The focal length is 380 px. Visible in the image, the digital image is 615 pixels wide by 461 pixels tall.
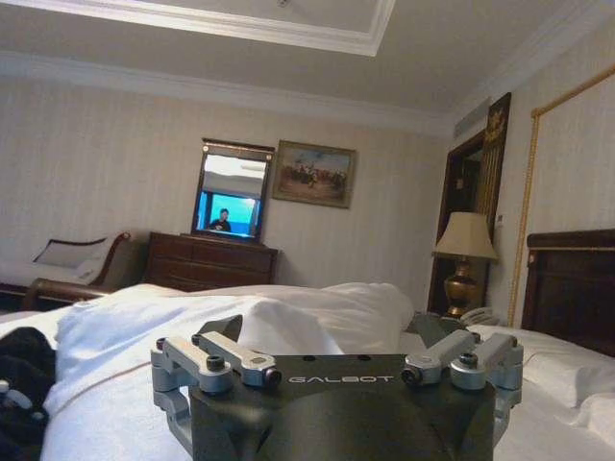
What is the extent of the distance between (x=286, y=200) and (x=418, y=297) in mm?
1635

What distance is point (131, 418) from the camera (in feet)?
1.086

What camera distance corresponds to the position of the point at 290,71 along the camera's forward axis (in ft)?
11.039

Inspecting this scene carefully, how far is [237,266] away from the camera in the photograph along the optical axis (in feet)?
10.873

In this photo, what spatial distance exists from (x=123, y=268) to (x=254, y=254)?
44.59 inches

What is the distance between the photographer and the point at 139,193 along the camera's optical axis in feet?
12.465

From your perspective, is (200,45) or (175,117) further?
(175,117)

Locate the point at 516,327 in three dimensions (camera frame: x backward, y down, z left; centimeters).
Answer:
(-217.7, 52.9, -120.5)

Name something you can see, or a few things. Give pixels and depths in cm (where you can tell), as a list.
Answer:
- T-shirt (19,378): 52.2 cm
- folded duvet (144,354)

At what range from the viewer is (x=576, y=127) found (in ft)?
6.370

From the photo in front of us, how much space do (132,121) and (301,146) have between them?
1.734 meters

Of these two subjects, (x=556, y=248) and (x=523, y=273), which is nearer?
(x=556, y=248)

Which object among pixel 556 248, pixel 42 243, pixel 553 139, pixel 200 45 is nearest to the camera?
pixel 556 248

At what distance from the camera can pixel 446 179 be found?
3737 mm

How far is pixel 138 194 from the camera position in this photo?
12.464ft

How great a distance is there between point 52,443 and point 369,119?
384.2cm

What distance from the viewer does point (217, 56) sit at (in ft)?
10.706

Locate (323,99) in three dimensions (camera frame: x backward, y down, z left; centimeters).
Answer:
(-384.0, -138.6, -15.3)
